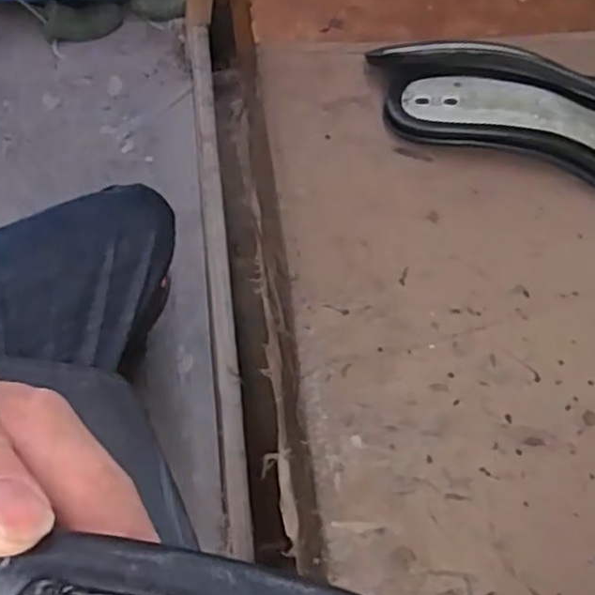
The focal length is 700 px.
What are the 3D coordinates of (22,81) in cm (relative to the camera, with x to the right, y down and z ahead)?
(-51.8, -40.9, 123.3)

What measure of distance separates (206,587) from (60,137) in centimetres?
121.1

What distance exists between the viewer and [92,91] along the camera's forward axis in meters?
1.23

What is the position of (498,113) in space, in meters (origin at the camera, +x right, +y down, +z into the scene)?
(0.121, -0.116, 0.439)

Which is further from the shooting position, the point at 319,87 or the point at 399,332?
the point at 319,87

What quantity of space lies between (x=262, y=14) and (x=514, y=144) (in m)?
0.20

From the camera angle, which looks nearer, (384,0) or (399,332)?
(399,332)

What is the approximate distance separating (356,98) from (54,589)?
1.305 feet

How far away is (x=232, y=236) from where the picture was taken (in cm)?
118.5

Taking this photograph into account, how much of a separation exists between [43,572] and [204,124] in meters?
1.03

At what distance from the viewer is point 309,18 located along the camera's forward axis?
486 millimetres

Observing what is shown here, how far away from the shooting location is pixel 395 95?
45.8 cm

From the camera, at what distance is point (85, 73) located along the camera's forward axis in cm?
124.1

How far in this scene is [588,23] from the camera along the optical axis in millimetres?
525

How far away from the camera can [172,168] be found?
47.93 inches

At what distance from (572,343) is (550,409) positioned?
4.3 cm

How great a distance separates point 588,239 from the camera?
0.46m

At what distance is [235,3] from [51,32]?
0.90 metres

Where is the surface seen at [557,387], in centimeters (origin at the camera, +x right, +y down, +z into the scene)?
(14.2, 4.7, 41.9)

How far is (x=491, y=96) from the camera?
44.8cm
